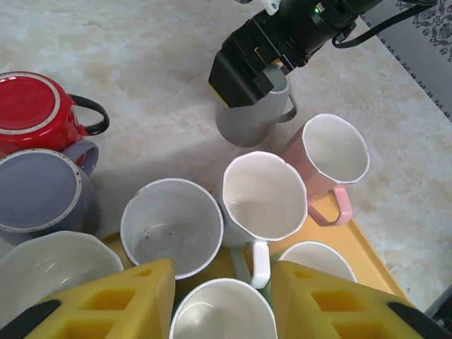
- What camera-frame translation would place the grey handle near 82,147 exactly where the red mug near 38,119 is (left/right, up/down, forward/back)? Answer in cm.
= left by 2.9, up by 2.4 and back by 2.2
- Pretend the robot grabs the grey mug near 247,125 and brings it to the red mug near 38,119. Does the gripper carry it left or right in the frame?
= left
